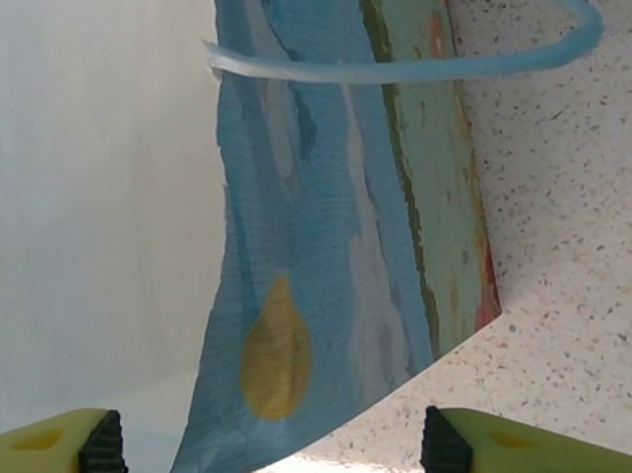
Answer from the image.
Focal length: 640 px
The bag located at (342, 213): still ahead of the fingertips after they advance 5 centimeters in the direction they face? -> yes
left/right distance from the fingertips to the bag located at (342, 213)
Reply in plain English. -> Measured sideways from the fingers, the position of the bag located at (342, 213) is 2.0 centimeters to the right.
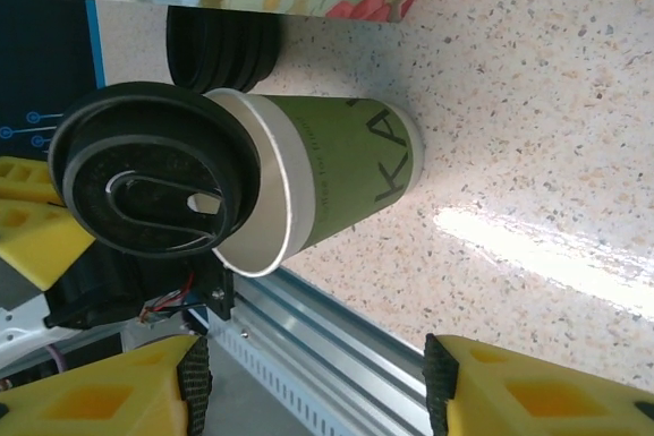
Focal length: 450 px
The lid located at (155, 181): still ahead of the fingertips after they advance 10 centimeters in the direction they face? -> no
left/right distance from the fingertips to the cup located at (329, 176)
Reply in plain English. -> Measured sideways from the fingers, the position of the cup located at (329, 176) is 0.7 centimeters to the right.
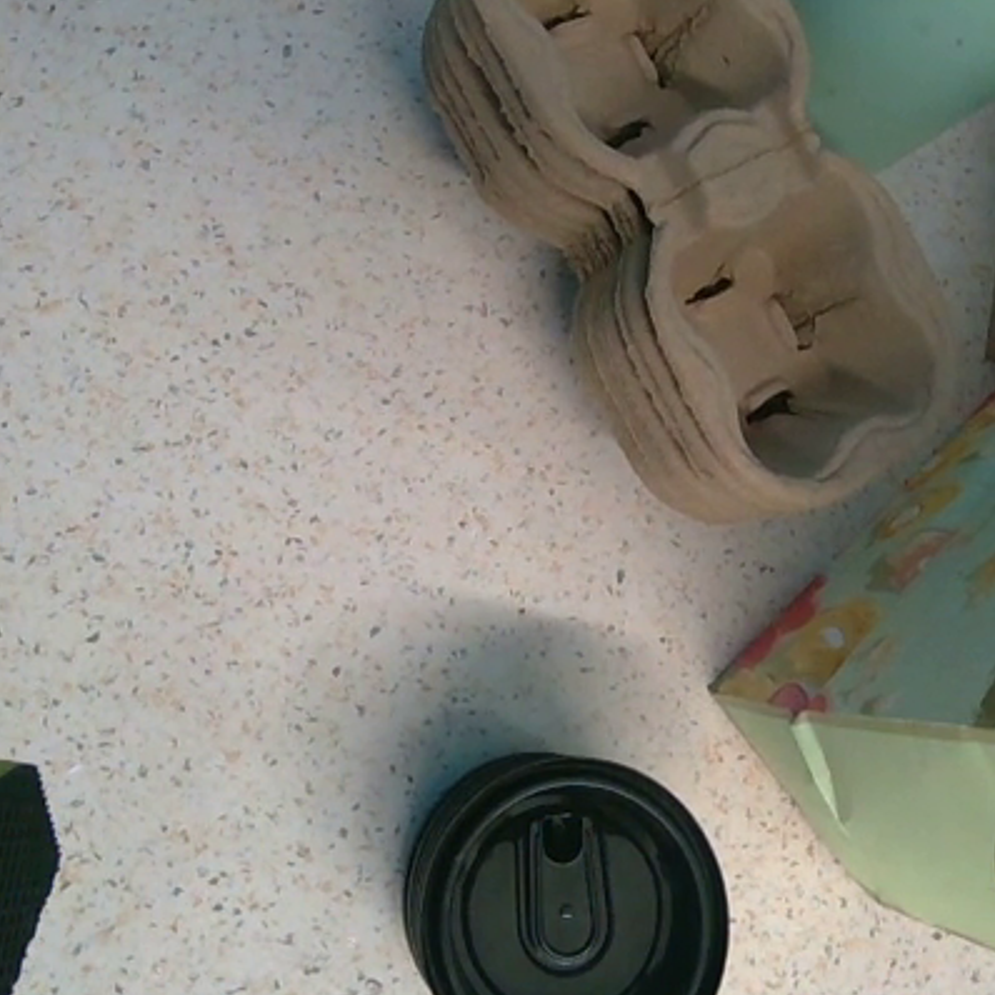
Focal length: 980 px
The green tumbler located at (931, 8): still ahead of the fingertips after they advance 12 centimeters in the direction they face? -> yes
left/right distance from the fingertips to the green tumbler located at (931, 8)
Reply in plain English. -> Measured sideways from the fingers, the position of the green tumbler located at (931, 8) is 13.7 centimeters to the right.
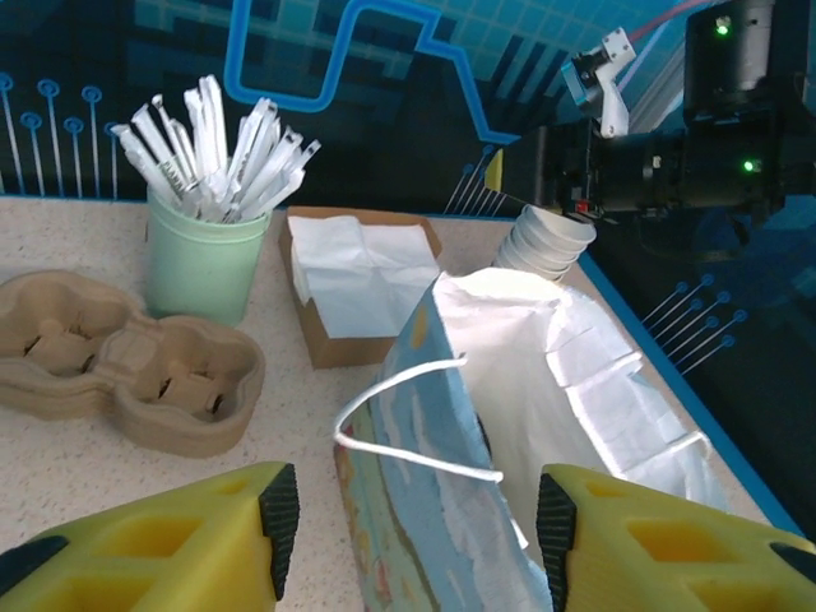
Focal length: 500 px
The bag located at (434, 485): still ahead of the fingertips after they advance 30 centimeters in the direction they face? -> no
left/right distance from the fingertips to the bag located at (434, 485)
Reply in plain English. -> Measured sideways from the fingers, the position of the bag located at (434, 485) is 1.1 centimeters to the right.
